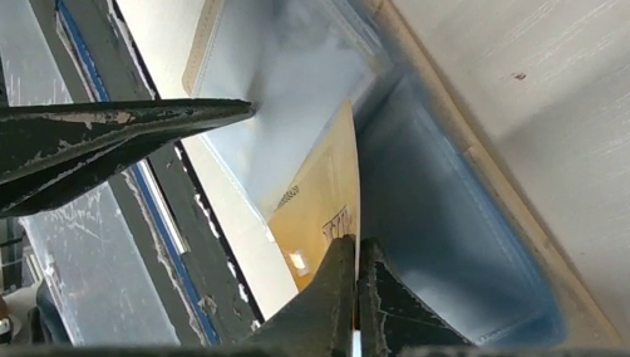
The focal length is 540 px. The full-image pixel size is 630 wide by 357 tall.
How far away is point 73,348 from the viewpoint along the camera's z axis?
0.118 feet

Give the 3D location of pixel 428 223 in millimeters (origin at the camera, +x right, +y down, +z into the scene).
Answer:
(29, 11, 137)

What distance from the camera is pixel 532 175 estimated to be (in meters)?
0.12

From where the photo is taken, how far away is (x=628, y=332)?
0.349ft

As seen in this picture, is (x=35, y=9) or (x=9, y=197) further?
(x=35, y=9)

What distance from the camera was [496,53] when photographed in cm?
11.4

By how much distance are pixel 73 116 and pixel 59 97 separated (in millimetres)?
290

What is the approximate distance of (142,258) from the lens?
1.151 ft

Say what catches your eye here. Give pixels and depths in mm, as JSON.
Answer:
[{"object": "card holder", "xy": [438, 204], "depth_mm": 132}, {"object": "gold card", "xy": [318, 204], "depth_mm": 163}]

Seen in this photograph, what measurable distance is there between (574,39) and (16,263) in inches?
38.23

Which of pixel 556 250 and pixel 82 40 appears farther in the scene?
pixel 82 40

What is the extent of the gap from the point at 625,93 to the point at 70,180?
0.16 metres

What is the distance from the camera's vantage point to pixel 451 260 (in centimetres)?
13.4

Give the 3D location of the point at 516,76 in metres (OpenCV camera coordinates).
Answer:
(0.043, -0.022, 0.112)

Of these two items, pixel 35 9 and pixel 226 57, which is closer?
pixel 226 57

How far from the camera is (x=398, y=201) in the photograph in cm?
14.4

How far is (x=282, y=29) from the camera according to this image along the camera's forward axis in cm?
15.6

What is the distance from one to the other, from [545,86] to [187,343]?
0.27 m
